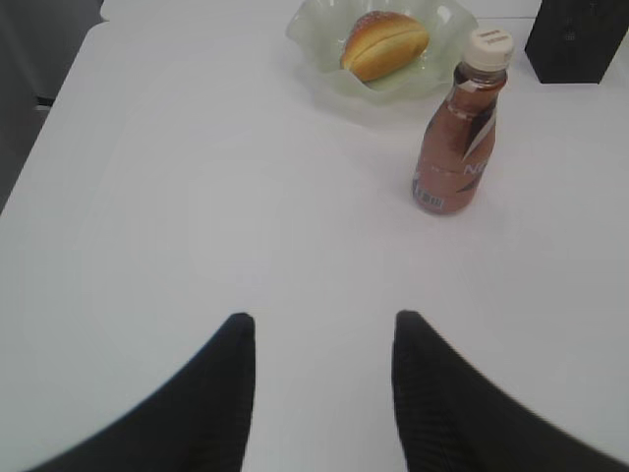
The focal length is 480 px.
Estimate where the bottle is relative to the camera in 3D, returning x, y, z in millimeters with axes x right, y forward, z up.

[110, 370, 63]

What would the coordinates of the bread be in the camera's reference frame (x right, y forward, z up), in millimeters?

[78, 533, 198]

